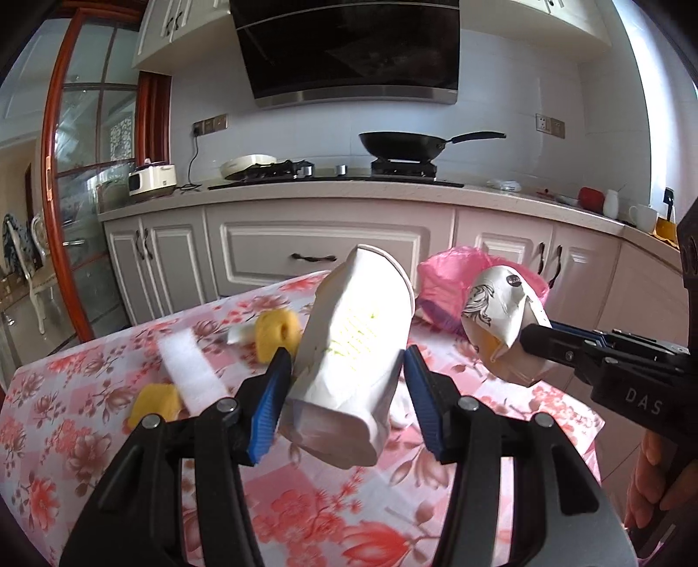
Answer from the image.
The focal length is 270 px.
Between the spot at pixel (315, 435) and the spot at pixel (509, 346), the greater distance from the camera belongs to the spot at pixel (509, 346).
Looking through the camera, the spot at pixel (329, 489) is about 7.1 in away.
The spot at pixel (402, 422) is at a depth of 9.2 in.
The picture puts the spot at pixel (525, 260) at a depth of 24.5 in.
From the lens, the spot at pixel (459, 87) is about 34.7 in away.
